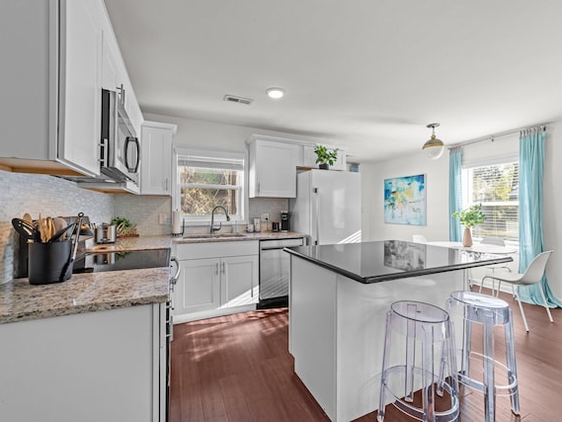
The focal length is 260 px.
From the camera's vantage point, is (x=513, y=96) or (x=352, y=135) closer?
(x=513, y=96)

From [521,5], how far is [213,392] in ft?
9.99

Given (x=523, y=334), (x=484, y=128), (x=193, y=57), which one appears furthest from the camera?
(x=484, y=128)

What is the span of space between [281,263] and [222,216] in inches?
41.5

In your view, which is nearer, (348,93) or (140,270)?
(140,270)

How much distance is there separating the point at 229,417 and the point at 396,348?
3.54ft

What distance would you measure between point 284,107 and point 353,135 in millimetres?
1573

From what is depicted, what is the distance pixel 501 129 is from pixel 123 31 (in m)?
4.70

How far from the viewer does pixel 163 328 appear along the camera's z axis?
1.07 m

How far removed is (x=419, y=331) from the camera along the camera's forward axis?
1.42 metres

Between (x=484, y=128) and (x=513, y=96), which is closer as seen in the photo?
(x=513, y=96)

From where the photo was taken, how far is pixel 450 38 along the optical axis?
183 centimetres

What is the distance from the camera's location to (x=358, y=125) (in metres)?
3.67

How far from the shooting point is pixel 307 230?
3526 millimetres

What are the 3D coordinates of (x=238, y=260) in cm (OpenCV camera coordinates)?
(-49, 57, 304)

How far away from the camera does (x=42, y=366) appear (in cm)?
89

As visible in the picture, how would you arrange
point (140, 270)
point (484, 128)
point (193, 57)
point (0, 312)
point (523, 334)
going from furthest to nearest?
point (484, 128), point (523, 334), point (193, 57), point (140, 270), point (0, 312)

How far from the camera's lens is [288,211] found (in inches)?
160

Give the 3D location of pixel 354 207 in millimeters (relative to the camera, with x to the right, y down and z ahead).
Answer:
(1031, -55, 3720)

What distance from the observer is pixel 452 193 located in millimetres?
4563

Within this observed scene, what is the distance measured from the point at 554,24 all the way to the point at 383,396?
252 cm

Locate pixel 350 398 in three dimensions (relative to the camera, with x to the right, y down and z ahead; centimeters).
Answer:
(39, 106, 149)

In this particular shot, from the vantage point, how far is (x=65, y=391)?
92 cm
